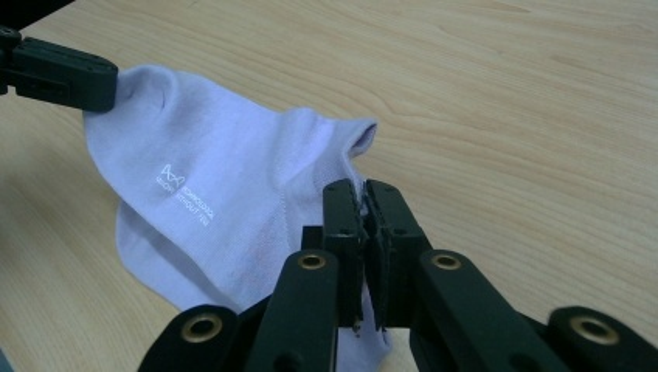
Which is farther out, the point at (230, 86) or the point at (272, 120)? the point at (230, 86)
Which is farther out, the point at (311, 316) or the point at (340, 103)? the point at (340, 103)
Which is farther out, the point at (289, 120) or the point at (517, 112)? the point at (517, 112)
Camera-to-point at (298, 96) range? 259 millimetres
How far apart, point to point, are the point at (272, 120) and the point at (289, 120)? 19 millimetres
